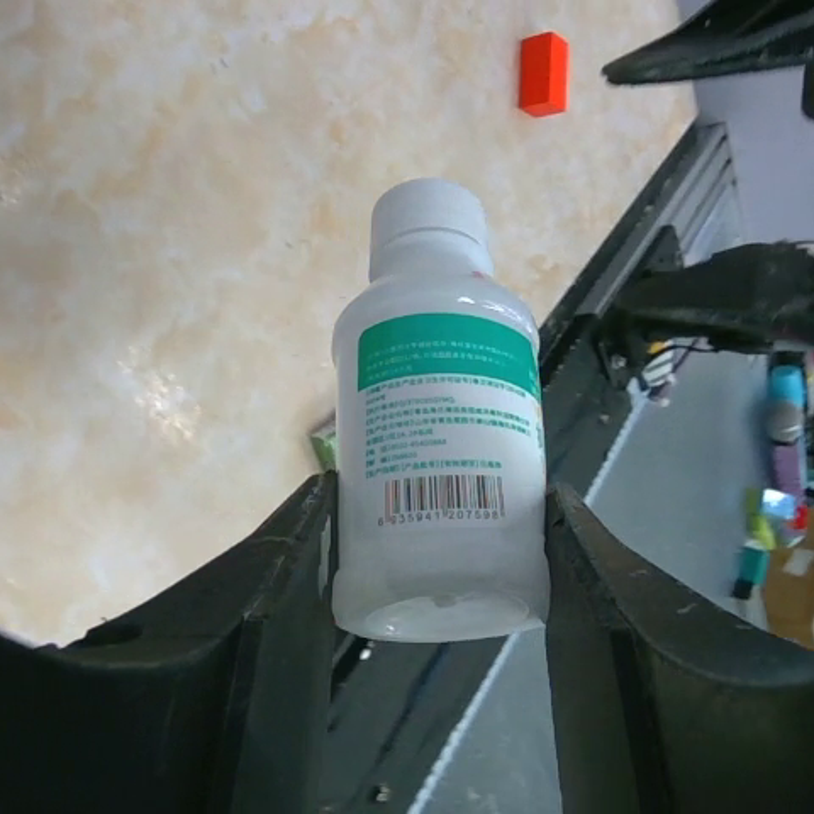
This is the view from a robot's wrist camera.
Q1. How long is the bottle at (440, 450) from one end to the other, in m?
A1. 0.103 m

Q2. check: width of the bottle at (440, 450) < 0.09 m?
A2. yep

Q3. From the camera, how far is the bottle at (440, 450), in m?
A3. 0.130 m

